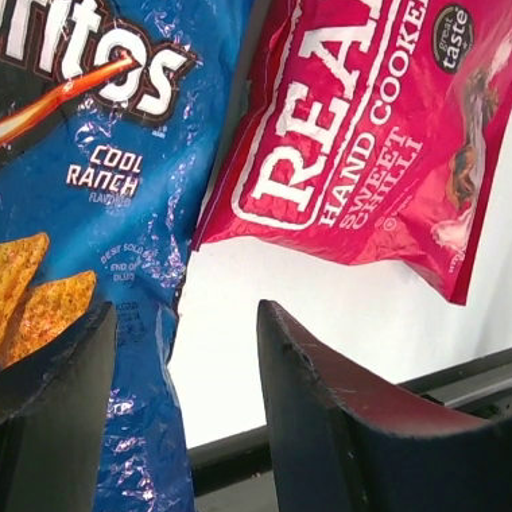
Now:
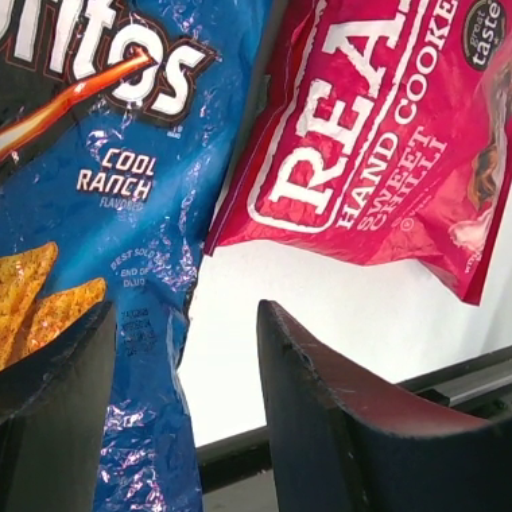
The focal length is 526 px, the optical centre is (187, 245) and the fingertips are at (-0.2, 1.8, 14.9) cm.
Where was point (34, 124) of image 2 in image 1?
[25, 119]
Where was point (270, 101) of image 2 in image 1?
[251, 105]
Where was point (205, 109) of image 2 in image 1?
[188, 110]
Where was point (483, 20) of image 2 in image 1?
[450, 26]
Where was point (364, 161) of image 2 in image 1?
[343, 160]
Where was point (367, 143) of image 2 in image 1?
[345, 143]
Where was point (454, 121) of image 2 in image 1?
[428, 122]
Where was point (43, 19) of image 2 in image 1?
[33, 21]
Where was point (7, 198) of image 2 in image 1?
[0, 188]
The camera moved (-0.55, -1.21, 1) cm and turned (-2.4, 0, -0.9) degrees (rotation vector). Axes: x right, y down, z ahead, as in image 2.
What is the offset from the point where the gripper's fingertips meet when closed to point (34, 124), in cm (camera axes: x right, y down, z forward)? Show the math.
Match in image 1: (25, 119)
Lens distortion: small
Corrected for the turn = (25, 119) rotated by (2.4, 0, 0.9) degrees = (25, 93)
Disparity in y = 93 - 124 = -31 px
Pixels from centre = 93 - 245 = -152 px
Depth = (focal length * move down - pixels from centre * move ahead) / disparity = (526 * (-1.21) - (-152) * 1) / (-31) = (-636.46 - (-152)) / (-31) = -484.46 / (-31) = 15.6 cm
Right of the camera = (x - centre x) * depth / focal length = (34 - 187) * 15.6 / 526 = -4.5 cm
Down from the camera = (y - centre y) * depth / focal length = (124 - 245) * 15.6 / 526 = -3.6 cm
From the fingertips = (right, down, depth) - fingertips = (-4.5, -3.6, 15.6) - (-0.2, 1.8, 14.9) = (-4.3, -5.4, 0.7) cm
Between the fingers? no
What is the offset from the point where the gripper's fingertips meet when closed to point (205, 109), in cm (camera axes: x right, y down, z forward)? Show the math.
Match in image 1: (188, 110)
Lens distortion: small
Corrected for the turn = (188, 110) rotated by (2.4, 0, 0.9) degrees = (190, 86)
Disparity in y = 86 - 109 = -23 px
Pixels from centre = 86 - 245 = -159 px
Depth = (focal length * move down - pixels from centre * move ahead) / disparity = (526 * (-1.21) - (-159) * 1) / (-23) = (-636.46 - (-159)) / (-23) = -477.46 / (-23) = 20.8 cm
Right of the camera = (x - centre x) * depth / focal length = (205 - 187) * 20.8 / 526 = 0.7 cm
Down from the camera = (y - centre y) * depth / focal length = (109 - 245) * 20.8 / 526 = -5.4 cm
From the fingertips = (right, down, depth) - fingertips = (0.7, -5.4, 20.8) - (-0.2, 1.8, 14.9) = (0.9, -7.2, 5.9) cm
Between the fingers? no
